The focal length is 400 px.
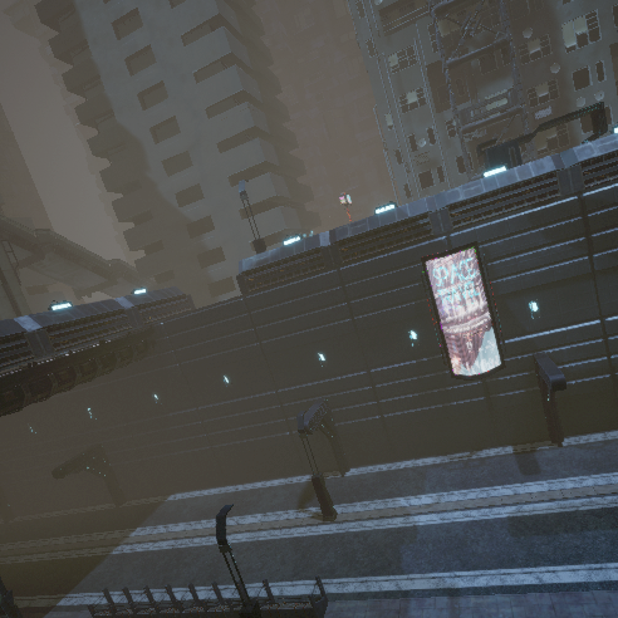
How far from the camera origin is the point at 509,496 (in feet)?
55.2

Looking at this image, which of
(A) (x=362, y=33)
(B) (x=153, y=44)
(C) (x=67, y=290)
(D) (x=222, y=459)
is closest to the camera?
(D) (x=222, y=459)

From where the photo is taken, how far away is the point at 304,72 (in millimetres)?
66569

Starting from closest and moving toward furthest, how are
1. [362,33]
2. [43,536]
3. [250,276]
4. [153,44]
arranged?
1. [250,276]
2. [43,536]
3. [362,33]
4. [153,44]

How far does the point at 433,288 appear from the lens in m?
20.6

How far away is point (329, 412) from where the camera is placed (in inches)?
918

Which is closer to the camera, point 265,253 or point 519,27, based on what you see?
point 265,253

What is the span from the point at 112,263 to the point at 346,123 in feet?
138

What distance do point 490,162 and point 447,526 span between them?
18.3 metres

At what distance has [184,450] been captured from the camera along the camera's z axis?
2802 cm

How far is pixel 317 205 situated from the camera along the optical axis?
65776 mm

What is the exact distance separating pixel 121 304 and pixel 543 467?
81.5ft

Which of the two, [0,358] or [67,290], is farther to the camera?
[67,290]

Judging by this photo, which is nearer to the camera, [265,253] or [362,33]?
[265,253]

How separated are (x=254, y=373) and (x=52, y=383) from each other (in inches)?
404

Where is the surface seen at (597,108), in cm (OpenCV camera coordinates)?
(1441, -987, 1979)

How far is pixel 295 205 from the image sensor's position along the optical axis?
45.8 m

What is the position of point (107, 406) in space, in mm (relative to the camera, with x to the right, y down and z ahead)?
(-14212, 7106, 29406)

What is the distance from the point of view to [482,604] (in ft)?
40.1

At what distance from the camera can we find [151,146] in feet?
133

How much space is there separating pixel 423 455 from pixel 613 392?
34.0 feet

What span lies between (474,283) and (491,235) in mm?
2430

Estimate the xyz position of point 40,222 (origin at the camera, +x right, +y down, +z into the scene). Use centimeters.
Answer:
(-4688, -1463, 7671)
